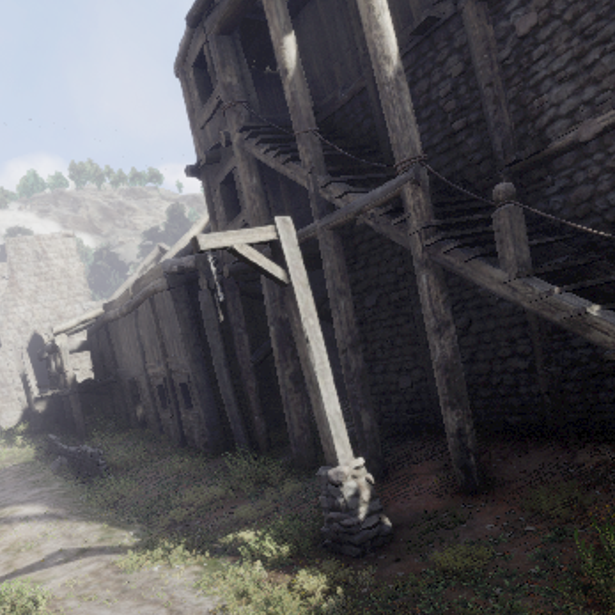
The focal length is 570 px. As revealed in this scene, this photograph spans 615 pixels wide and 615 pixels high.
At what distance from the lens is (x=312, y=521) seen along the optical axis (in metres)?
9.29

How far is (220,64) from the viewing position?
524 inches

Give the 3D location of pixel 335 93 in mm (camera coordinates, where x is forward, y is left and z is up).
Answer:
(13690, -582, 4629)

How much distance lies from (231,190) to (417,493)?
8.81m

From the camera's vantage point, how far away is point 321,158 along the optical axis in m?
11.3

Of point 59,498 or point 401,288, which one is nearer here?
point 401,288

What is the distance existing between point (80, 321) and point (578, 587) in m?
22.9

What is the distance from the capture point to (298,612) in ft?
20.1

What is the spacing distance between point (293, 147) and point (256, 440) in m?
7.33

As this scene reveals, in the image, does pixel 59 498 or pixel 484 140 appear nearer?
pixel 484 140

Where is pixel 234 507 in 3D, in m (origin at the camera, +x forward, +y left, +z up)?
(11.01, 1.49, -4.12)

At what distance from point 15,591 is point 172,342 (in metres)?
10.3

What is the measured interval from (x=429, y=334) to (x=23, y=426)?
89.7 ft

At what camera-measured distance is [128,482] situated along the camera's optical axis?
556 inches

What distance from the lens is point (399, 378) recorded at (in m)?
13.1

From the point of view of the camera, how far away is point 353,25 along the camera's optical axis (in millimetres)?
12801

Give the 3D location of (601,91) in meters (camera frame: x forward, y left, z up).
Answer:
(9.03, -4.20, 2.99)

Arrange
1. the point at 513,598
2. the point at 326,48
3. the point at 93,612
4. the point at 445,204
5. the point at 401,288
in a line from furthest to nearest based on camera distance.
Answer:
the point at 326,48 → the point at 401,288 → the point at 445,204 → the point at 93,612 → the point at 513,598

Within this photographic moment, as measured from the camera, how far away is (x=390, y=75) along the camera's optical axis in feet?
30.7

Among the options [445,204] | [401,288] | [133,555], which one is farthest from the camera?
[401,288]

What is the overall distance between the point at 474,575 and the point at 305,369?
346cm

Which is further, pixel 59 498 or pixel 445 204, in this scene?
pixel 59 498

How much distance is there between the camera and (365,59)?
12656 millimetres
